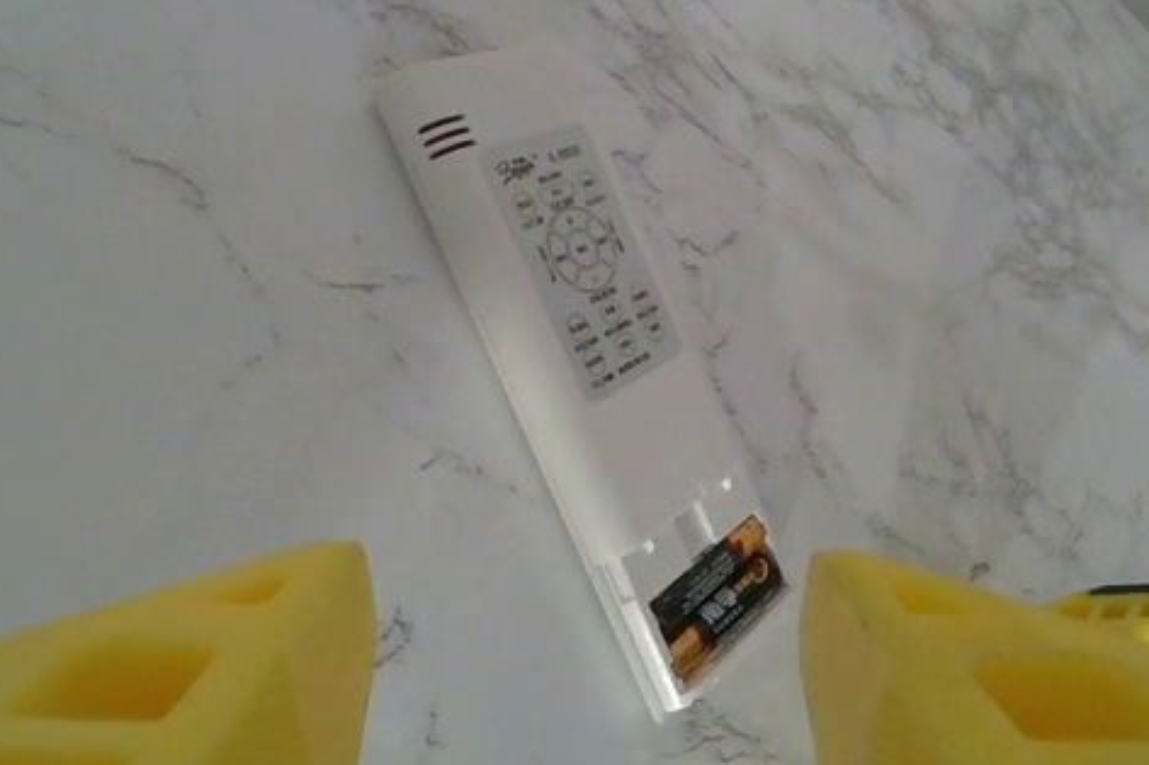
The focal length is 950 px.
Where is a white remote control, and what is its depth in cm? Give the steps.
Location: (625, 426)
Endpoints: (471, 58), (734, 643)
Size in the image = √((734 − 471)² + (643 − 58)²) = 641 px
True size ≈ 14.8 cm
Depth = focal length × true size ÷ size in the image = 950 × 14.8 ÷ 641 = 21.9 cm
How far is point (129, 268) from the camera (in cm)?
17.1
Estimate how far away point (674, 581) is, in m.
0.21
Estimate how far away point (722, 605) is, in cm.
22.3
